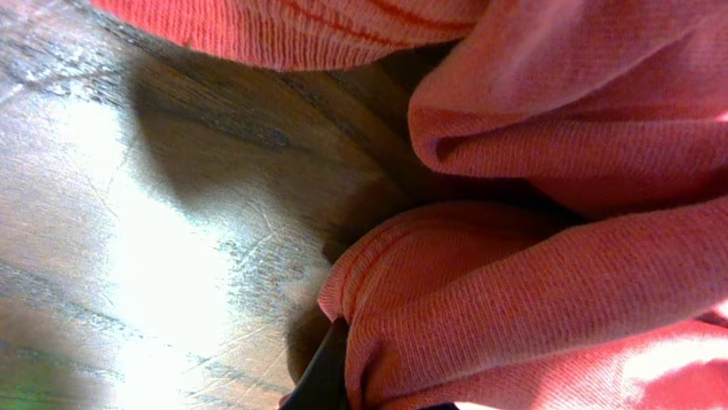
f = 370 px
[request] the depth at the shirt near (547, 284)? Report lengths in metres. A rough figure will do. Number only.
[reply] 0.06
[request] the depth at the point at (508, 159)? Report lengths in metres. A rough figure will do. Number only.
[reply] 0.07
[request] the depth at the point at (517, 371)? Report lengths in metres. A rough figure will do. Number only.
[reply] 0.07
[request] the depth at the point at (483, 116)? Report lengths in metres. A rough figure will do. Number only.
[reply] 0.06
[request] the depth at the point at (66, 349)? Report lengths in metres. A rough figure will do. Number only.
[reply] 0.09
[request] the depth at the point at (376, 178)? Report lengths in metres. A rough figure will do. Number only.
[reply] 0.09
